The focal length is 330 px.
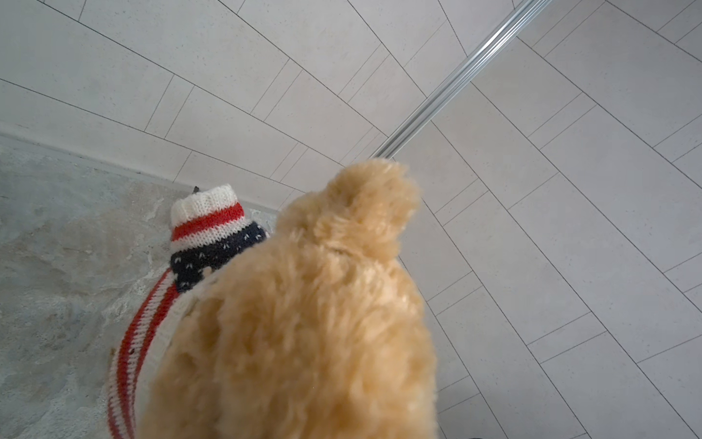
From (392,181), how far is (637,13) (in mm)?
886

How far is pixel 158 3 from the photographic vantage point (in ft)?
1.476

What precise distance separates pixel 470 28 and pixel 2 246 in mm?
921

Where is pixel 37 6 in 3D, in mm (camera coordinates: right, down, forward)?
(-400, -255, 382)

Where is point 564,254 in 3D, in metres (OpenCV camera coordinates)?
(0.423, 0.069, 0.705)

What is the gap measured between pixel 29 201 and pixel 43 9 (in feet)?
0.773

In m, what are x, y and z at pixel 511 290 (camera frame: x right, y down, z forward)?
(0.342, 0.147, 0.743)

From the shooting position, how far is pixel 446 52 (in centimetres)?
80.4

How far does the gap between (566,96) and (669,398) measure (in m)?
0.547

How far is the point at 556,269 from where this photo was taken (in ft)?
2.318

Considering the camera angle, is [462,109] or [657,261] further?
[462,109]

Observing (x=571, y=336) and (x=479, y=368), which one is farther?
(x=479, y=368)

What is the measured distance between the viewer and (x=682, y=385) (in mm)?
589

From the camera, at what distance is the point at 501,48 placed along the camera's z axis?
83.0 cm

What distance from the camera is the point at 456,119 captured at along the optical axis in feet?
2.850

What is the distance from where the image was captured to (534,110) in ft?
2.543

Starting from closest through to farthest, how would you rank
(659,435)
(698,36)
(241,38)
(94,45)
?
(94,45) → (241,38) → (659,435) → (698,36)

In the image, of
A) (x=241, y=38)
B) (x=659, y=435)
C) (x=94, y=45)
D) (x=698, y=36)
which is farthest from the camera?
(x=698, y=36)

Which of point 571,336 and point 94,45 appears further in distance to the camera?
point 571,336

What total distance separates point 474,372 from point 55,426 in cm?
74.7

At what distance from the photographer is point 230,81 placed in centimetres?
58.9

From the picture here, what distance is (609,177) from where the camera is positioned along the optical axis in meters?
0.687

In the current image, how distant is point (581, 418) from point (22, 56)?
3.502 feet
